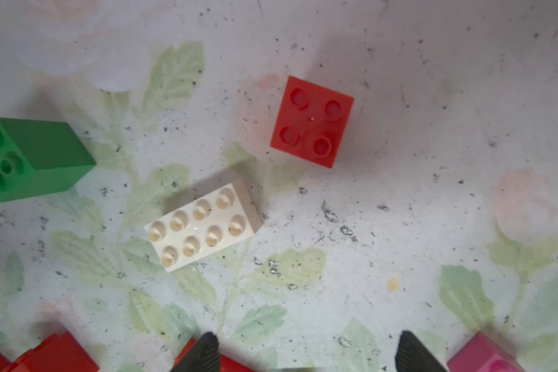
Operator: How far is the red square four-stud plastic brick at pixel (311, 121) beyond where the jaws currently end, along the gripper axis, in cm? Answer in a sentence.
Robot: In the gripper's forward direction, the gap from the tips to the red square four-stud plastic brick at pixel (311, 121) measures 5.9 centimetres.
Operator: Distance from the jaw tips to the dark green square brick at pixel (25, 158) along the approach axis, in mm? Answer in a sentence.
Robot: The remaining forward travel before the fingers are even with the dark green square brick at pixel (25, 158) is 72 millimetres.
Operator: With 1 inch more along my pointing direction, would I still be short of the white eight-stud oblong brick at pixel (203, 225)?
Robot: yes
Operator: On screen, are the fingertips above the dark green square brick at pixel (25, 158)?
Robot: No.
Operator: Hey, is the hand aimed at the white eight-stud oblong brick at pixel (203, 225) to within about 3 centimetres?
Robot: no
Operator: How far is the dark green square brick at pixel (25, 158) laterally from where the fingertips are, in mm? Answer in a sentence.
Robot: To be in line with the dark green square brick at pixel (25, 158), the fingertips should slide 155 millimetres to the left.
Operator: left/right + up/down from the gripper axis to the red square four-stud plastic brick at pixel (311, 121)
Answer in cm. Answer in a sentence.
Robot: The sideways and vertical offset from the gripper's axis to the red square four-stud plastic brick at pixel (311, 121) is 0.1 centimetres to the right and 6.2 centimetres up.
